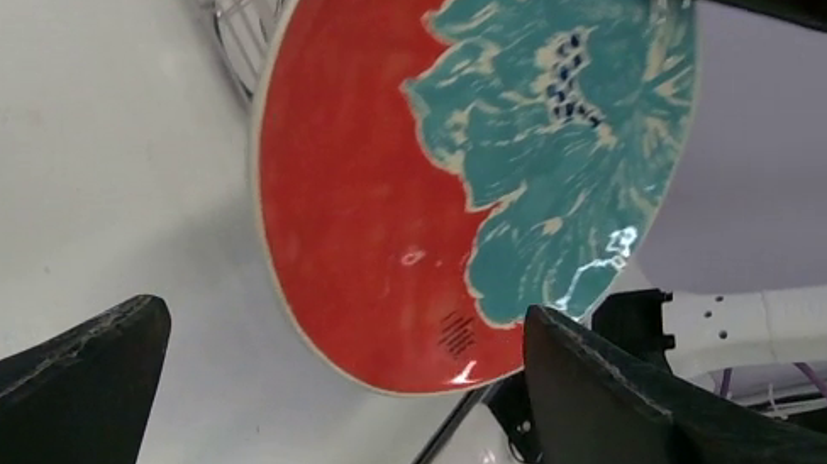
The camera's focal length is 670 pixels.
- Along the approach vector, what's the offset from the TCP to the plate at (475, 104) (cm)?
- Something like 12.3 cm.
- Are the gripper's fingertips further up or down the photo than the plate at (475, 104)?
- In the photo, the gripper's fingertips appear further down.
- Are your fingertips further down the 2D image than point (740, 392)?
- No.
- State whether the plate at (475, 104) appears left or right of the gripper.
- Right!
